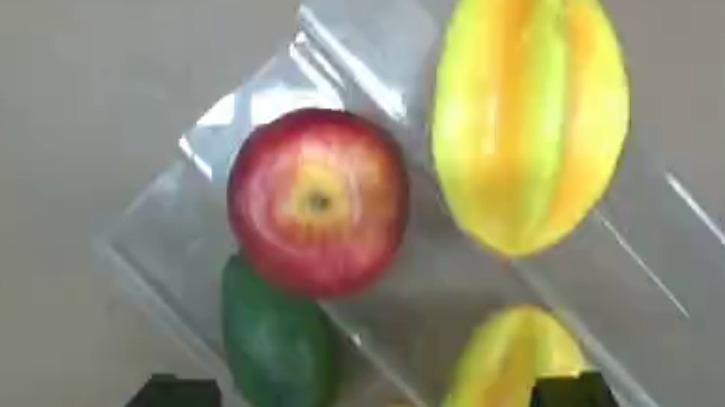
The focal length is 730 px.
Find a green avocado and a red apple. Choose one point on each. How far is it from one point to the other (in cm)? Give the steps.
Green avocado: at (278, 342), depth ≈ 35.6 cm
Red apple: at (319, 203), depth ≈ 28.1 cm
Offset across the image ≈ 7.9 cm
Depth offset = 35.6 − 28.1 = 7.5 cm
Straight-line distance = √(offset across the image² + depth offset²) = √(7.9² + 7.5²) = 10.9 cm
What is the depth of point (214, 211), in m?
0.43
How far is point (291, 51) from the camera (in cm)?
43.6
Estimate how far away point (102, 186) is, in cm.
42.5
